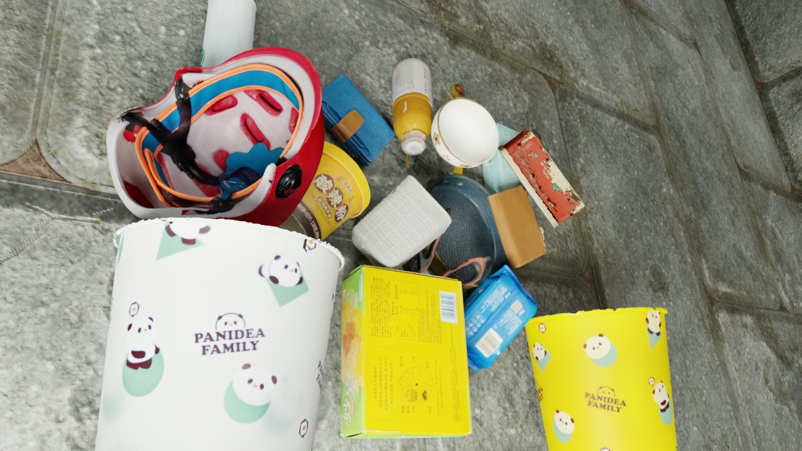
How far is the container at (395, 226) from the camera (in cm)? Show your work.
Opposite edges: (368, 257), (432, 196)
Actual size: about 12.6 cm
Size in the image = sqrt((432 - 368)^2 + (257 - 196)^2) = 88 px
Focal length: about 570 px
Distance from the camera = focal length * actual size / size in the image = 570 * 12.6 / 88 = 81.6 cm
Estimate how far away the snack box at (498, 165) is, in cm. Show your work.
Opposite edges: (498, 123), (501, 191)
Actual size: about 13.0 cm
Size in the image = sqrt((501 - 498)^2 + (191 - 123)^2) = 68 px
Distance from the camera = focal length * actual size / size in the image = 570 * 13.0 / 68 = 109.0 cm
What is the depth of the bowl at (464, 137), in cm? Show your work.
Opposite edges: (464, 97), (464, 168)
Actual size: about 11.4 cm
Size in the image = 168 - 97 = 71 px
Distance from the camera = focal length * actual size / size in the image = 570 * 11.4 / 71 = 91.5 cm
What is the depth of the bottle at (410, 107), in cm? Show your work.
Opposite edges: (412, 58), (412, 156)
Actual size: about 16.3 cm
Size in the image = 156 - 58 = 98 px
Distance from the camera = focal length * actual size / size in the image = 570 * 16.3 / 98 = 94.8 cm
